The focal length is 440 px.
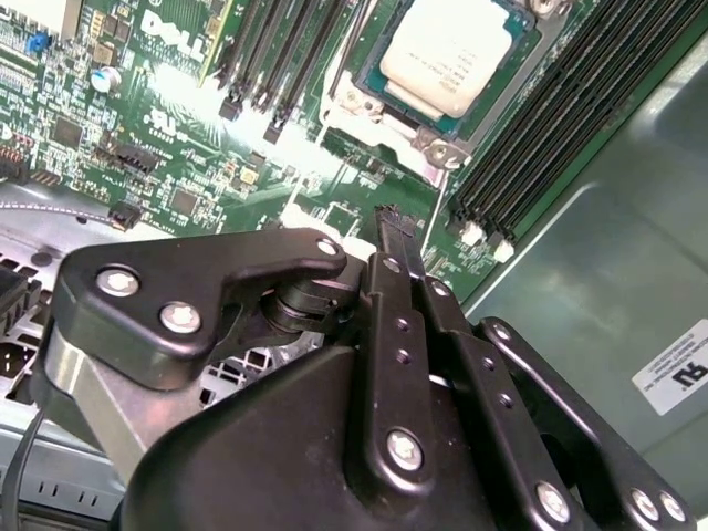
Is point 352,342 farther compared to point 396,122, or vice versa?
point 396,122

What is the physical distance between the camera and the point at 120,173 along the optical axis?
0.695ft

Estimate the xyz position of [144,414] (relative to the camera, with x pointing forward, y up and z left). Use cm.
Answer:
(6.5, -2.3, 3.1)

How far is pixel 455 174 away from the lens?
0.699 ft

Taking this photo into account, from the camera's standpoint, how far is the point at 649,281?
6.20 inches

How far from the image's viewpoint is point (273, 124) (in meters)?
0.193

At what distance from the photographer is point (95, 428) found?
7.0 centimetres

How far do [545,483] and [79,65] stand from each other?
0.730 feet

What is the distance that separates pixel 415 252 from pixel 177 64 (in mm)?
131

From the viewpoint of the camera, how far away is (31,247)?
25.1cm

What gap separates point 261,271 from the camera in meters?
0.094

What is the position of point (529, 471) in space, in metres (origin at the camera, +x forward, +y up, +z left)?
(0.070, -0.034, -0.028)

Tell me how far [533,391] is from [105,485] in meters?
0.212

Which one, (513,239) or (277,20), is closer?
(277,20)

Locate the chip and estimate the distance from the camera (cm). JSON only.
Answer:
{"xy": [454, 50], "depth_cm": 17.5}

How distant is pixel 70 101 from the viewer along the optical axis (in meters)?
0.193

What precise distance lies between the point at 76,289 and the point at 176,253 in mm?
21

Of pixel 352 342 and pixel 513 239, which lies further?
pixel 513 239
